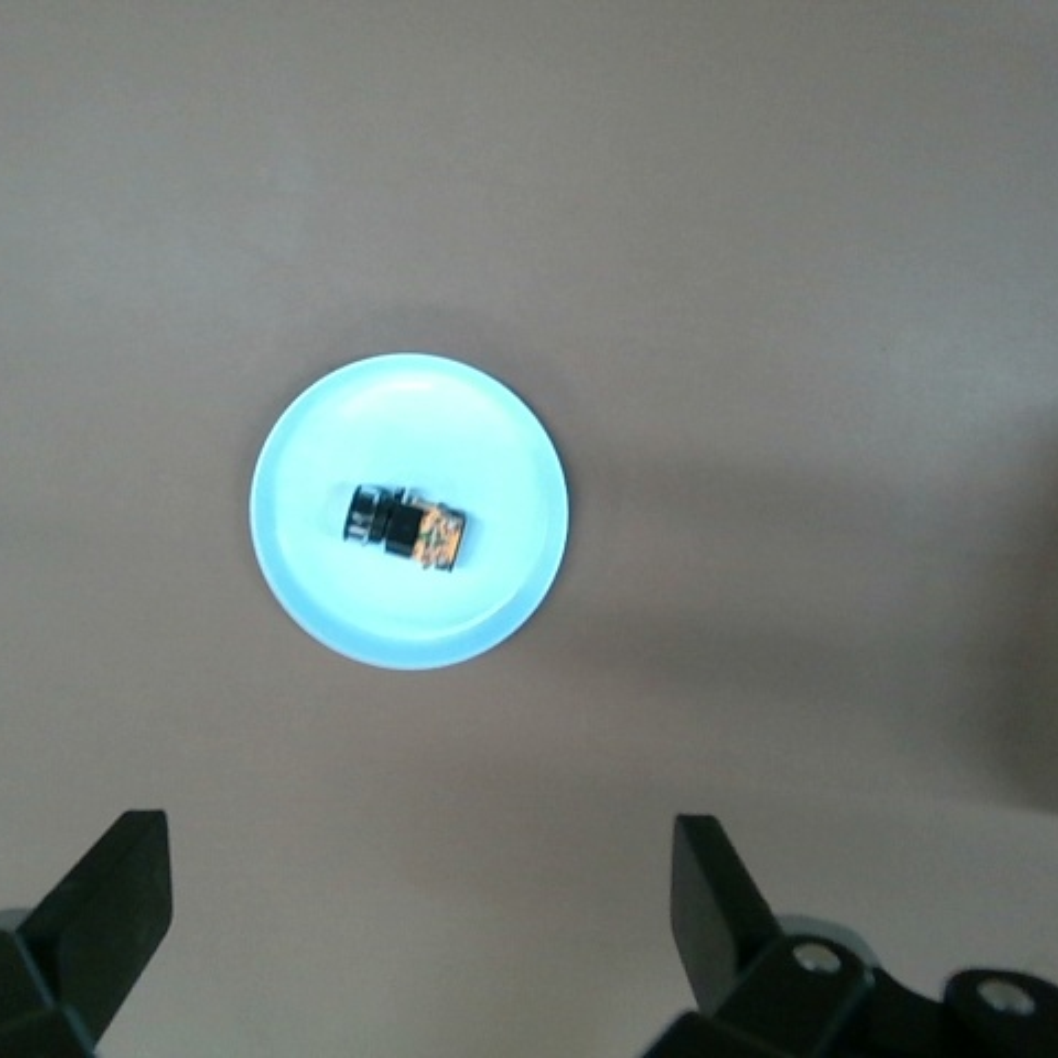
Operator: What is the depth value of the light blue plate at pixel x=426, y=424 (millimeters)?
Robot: 503 millimeters.
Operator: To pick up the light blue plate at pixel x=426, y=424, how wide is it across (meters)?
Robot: 0.186 meters wide.
